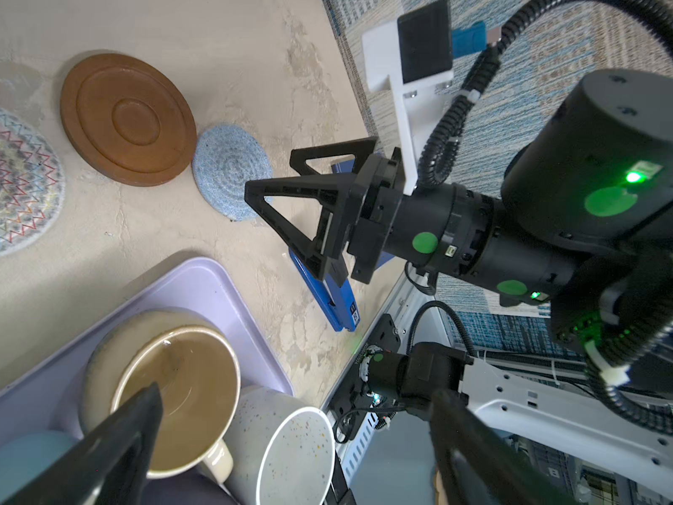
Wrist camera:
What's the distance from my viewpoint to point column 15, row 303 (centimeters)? 16.6 centimeters
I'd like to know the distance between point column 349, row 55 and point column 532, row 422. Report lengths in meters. 0.568 meters
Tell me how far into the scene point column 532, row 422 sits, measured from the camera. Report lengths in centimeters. 34.9 centimeters
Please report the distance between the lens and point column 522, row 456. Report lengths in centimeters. 8.2 centimeters
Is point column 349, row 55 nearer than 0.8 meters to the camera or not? yes
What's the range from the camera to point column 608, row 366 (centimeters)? 18.4 centimeters
